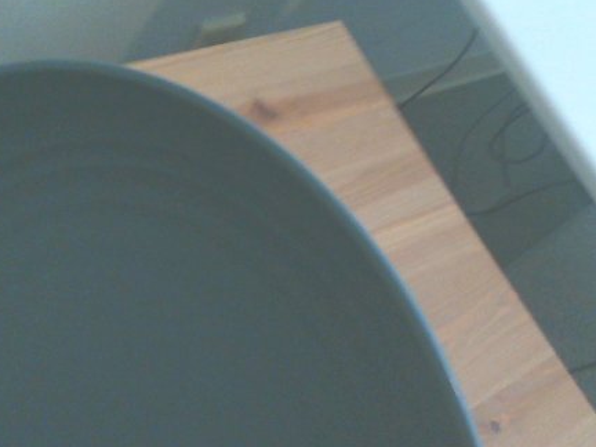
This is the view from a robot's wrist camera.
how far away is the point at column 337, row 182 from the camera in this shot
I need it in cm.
60.3 centimetres, roughly.

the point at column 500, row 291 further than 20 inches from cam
Yes

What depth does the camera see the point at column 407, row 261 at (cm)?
Approximately 59.5 centimetres.

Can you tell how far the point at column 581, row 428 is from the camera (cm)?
58.7 centimetres from the camera.

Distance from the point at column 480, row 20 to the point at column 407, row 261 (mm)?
295 millimetres or so.

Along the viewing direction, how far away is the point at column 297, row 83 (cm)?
It's about 63.6 centimetres away.

